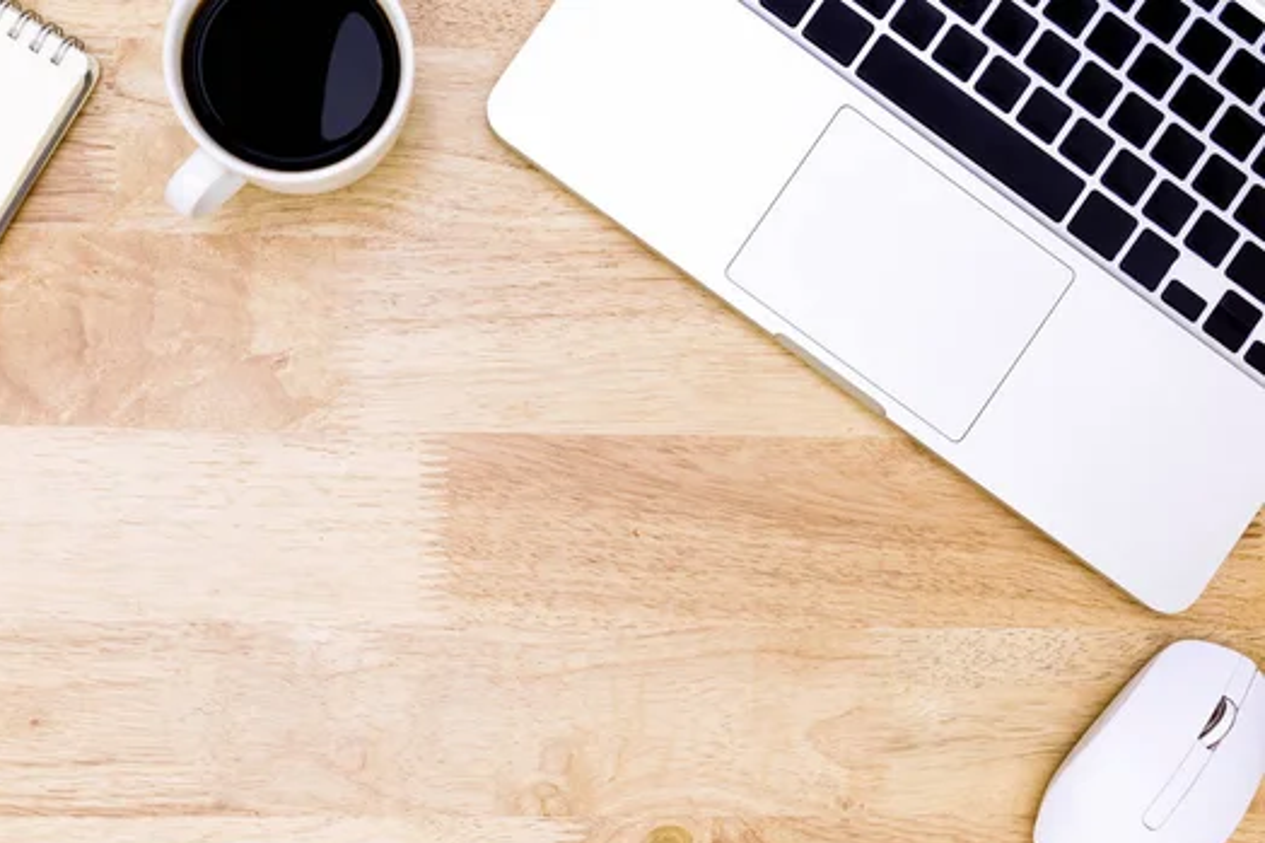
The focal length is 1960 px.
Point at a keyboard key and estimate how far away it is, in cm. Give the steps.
Pixel: (971, 129)
Edge pixels: (867, 54), (1073, 204)
Size in the image = sqrt((1073 - 867)^2 + (204 - 54)^2) = 255 px
True size: about 9.2 cm
Distance from the camera = focal length * true size / size in the image = 1960 * 9.2 / 255 = 70.7 cm
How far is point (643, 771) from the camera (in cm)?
73.1
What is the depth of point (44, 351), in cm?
72.6
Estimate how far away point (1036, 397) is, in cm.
71.7
